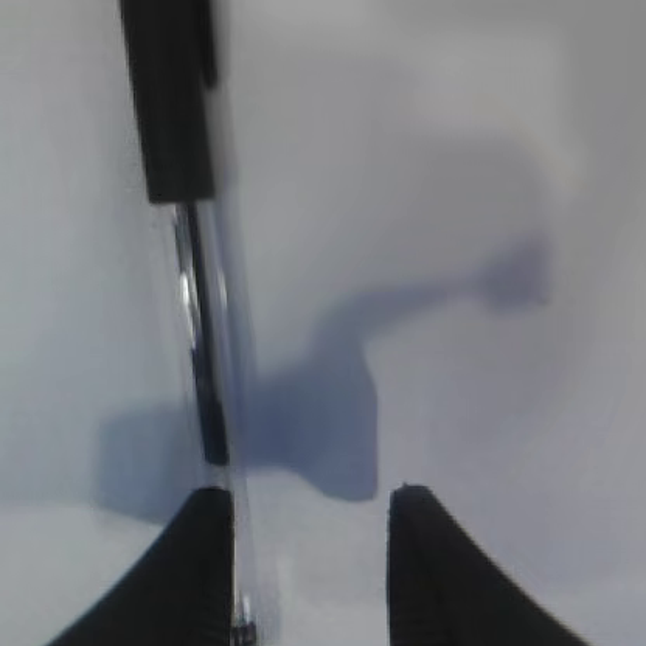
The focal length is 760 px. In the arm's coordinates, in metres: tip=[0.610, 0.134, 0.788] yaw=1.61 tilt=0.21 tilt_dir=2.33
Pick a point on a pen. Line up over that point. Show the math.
Pen: at (168, 25)
Going straight down, the gripper lands at: (301, 510)
Gap right in the image ≈ -0.020 m
Gap up in the image ≈ 0.076 m
Image right, in the arm's axes = (cos(yaw), sin(yaw)) = (cos(1.61), sin(1.61)) = (-0.039, 0.999)
Image up, in the arm's axes = (-sin(yaw), cos(yaw)) = (-0.999, -0.039)
Move = gap right × image right + gap up × image up = -0.020 × (-0.039, 0.999) + 0.076 × (-0.999, -0.039) = (-0.075, -0.023) m
New position = tip + move = (0.610, 0.134) + (-0.075, -0.023) = (0.535, 0.111) m
Length of the move = √((-0.075)² + (-0.023)²) = 0.078 m
Lined up already (within 0.02 m)? 0.078 ≥ 0.02, so no
